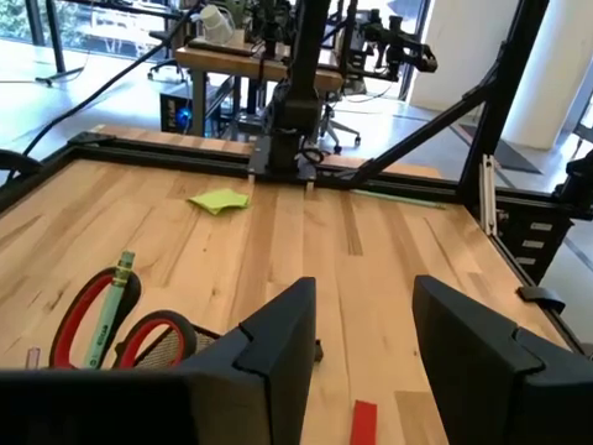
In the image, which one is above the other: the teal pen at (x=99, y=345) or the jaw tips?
The jaw tips appear above the teal pen at (x=99, y=345) in the image.
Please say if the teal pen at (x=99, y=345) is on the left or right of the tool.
Easy: left.
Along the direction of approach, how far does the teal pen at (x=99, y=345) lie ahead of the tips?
Around 3.3 in forward.
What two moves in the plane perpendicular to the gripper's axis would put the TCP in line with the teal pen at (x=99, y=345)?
Go 5.4 in left and 3.1 in down.
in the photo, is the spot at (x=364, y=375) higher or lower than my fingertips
In the photo, the spot at (x=364, y=375) appears lower than the fingertips.
